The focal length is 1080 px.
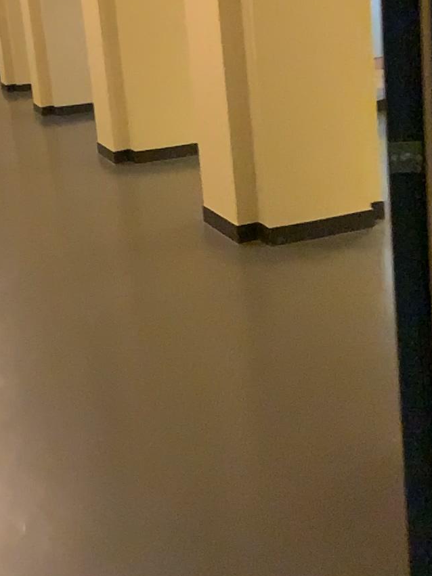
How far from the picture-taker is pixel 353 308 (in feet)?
14.3

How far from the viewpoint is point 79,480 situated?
3123mm

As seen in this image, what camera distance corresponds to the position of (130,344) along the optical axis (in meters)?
4.19

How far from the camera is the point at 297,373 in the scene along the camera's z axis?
12.3ft

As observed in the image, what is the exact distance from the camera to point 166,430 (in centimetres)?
340

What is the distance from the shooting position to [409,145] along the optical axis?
5.51 feet

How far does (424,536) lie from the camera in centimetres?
186
